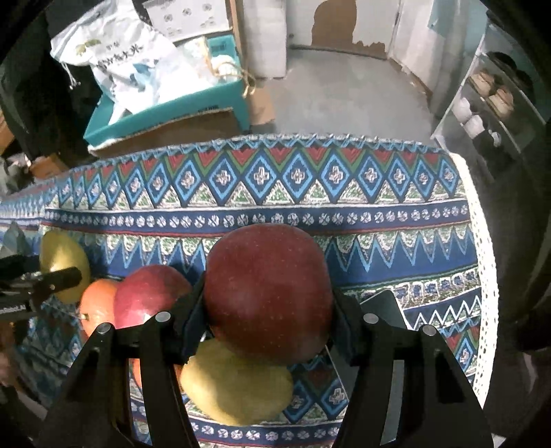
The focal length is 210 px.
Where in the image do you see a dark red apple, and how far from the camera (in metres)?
(269, 293), 0.082 metres

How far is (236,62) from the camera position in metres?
0.336

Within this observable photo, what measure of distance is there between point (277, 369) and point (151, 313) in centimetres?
8.8

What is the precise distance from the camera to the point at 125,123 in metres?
0.303

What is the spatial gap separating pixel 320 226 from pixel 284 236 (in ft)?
0.324

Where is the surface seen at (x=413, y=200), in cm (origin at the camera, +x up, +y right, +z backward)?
(2.3, 15.3, -18.2)

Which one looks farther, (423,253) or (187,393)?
(423,253)

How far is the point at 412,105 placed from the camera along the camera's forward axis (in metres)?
0.800

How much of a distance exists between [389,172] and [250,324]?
19.4 centimetres

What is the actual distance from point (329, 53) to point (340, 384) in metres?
1.556

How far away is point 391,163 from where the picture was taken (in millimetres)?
188

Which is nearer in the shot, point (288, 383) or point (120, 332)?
point (120, 332)

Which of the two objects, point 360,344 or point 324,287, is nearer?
point 360,344

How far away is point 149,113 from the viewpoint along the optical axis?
0.997 ft

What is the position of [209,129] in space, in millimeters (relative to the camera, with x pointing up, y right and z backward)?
(184, -112, -380)

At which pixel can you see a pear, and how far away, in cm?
(238, 386), 9.9 cm

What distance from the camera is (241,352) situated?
0.292 feet

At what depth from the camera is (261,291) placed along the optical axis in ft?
0.270

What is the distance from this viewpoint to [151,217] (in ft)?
0.648
